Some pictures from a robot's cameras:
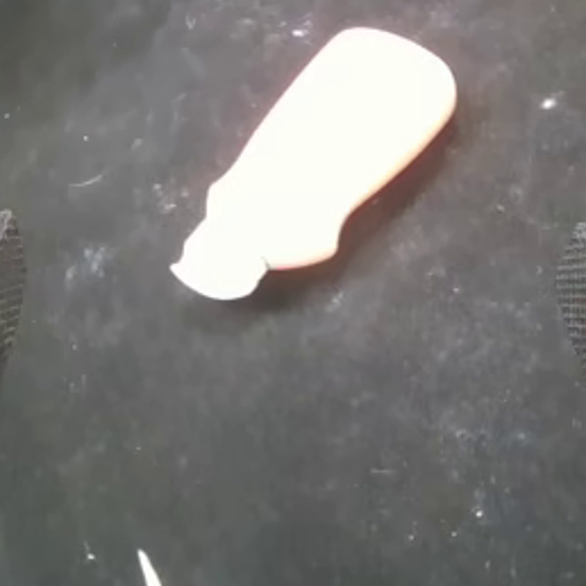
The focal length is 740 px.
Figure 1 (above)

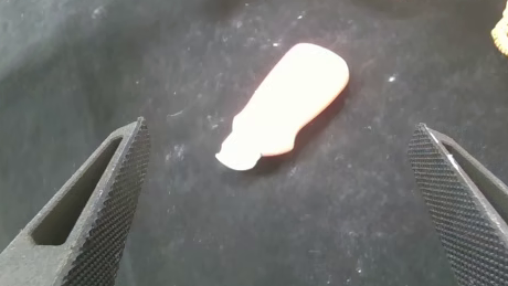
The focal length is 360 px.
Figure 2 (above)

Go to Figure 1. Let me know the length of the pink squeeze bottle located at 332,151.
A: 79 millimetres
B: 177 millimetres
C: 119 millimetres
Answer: C: 119 millimetres
